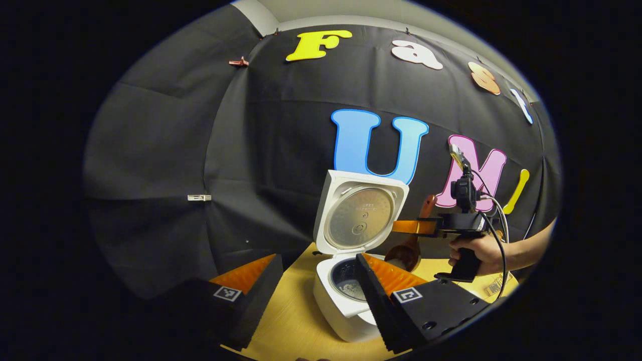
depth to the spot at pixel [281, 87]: 0.512m
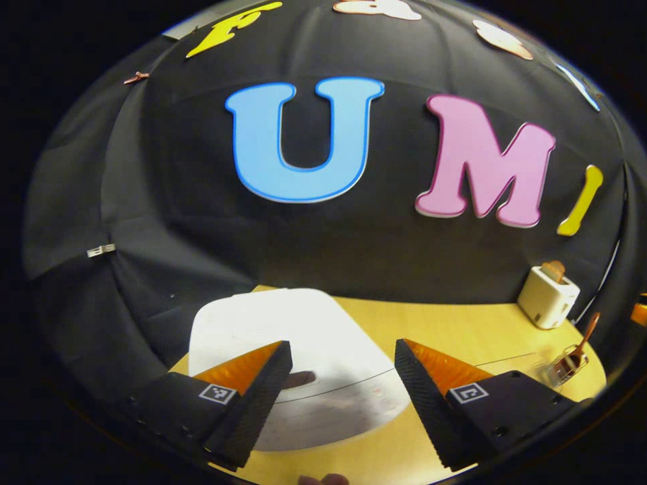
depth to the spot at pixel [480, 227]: 0.409m
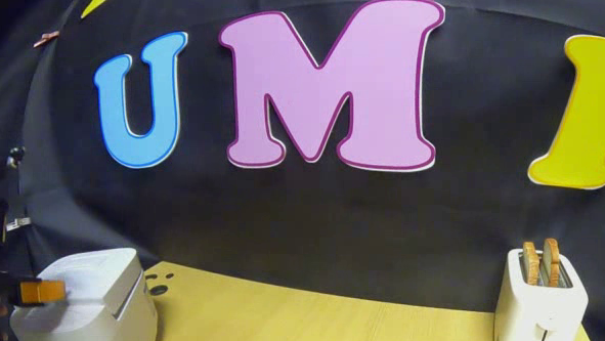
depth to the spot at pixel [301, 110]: 0.514m
